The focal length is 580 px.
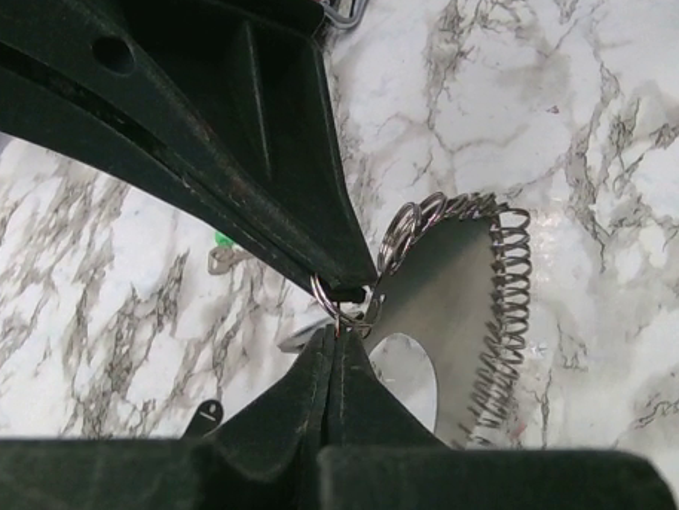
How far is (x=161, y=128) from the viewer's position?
0.14 metres

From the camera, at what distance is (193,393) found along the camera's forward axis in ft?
1.37

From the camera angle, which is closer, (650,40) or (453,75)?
(650,40)

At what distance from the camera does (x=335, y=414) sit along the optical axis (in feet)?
0.30

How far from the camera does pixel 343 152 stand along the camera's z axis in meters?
0.46

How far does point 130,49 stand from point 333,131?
60 millimetres

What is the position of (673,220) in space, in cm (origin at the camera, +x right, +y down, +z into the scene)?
(19.7, -2.0, 33.4)

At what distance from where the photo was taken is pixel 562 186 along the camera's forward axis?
37.3 cm

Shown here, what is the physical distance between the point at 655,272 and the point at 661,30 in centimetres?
18.2

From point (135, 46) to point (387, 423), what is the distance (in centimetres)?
10.0

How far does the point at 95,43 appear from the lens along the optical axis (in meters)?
0.13

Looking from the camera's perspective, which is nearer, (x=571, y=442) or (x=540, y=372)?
(x=571, y=442)

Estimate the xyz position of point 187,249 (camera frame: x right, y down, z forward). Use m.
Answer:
(-0.124, -0.005, 0.483)

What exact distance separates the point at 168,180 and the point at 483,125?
315mm

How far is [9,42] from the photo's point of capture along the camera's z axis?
13.1 centimetres

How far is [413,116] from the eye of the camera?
0.45 meters

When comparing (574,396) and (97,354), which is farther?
(97,354)
